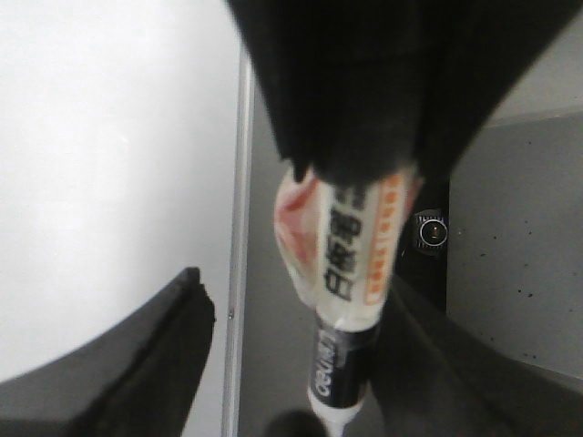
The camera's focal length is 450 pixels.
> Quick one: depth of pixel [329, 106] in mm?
It's 65mm away.
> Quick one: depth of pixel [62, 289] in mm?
It's 263mm away.
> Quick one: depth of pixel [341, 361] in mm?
It's 99mm away.
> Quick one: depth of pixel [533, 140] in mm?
It's 610mm away.
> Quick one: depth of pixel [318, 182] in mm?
It's 82mm away.
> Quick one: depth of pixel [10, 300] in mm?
It's 241mm away.
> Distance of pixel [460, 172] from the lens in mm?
The depth is 806mm.
